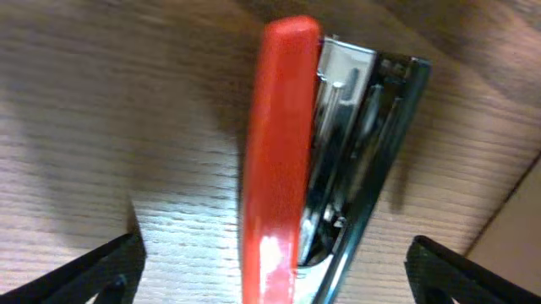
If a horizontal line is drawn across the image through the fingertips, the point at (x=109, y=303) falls below it.
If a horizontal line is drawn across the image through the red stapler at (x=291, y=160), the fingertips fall below it.
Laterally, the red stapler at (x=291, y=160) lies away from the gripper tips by 6 millimetres right.
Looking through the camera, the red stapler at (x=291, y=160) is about 69 millimetres away.
